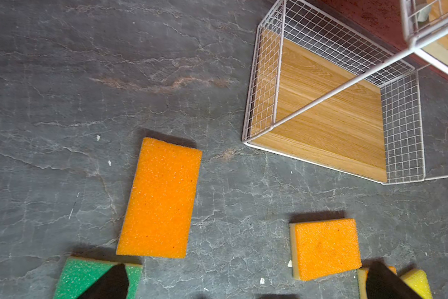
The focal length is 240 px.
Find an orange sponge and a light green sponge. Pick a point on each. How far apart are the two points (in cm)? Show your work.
Orange sponge: pixel (155, 232), depth: about 26.1 cm
Light green sponge: pixel (83, 270), depth: about 22.5 cm
Difference in the image plane: about 5.8 cm
Depth difference = 26.1 - 22.5 = 3.6 cm
Straight-line distance = sqrt(difference in the image plane^2 + depth difference^2) = sqrt(5.8^2 + 3.6^2) = 6.8 cm
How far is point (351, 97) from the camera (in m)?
0.464
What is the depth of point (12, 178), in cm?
23.3
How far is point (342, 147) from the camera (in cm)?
42.2
